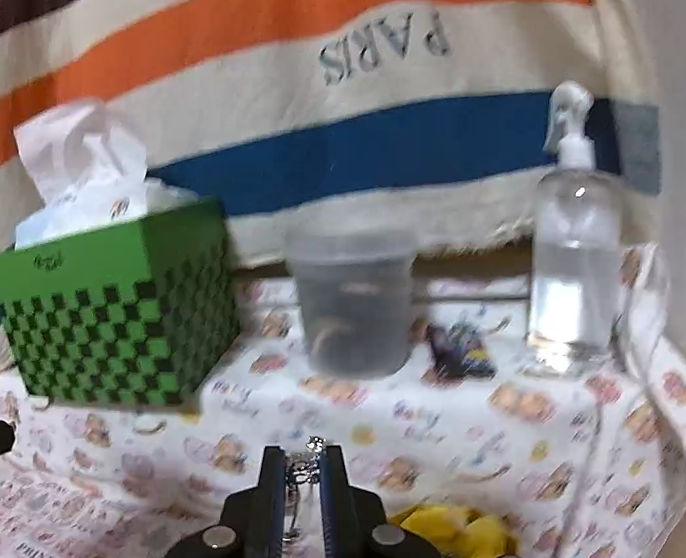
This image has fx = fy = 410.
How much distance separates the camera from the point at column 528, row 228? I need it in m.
about 0.296 m
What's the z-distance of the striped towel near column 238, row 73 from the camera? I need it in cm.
about 29.1 cm
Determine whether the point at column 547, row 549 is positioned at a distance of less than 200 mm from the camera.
no
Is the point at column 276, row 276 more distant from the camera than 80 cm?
no
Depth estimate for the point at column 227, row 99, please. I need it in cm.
about 29.9 cm
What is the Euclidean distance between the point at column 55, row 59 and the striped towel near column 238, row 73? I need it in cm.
about 19.7 cm
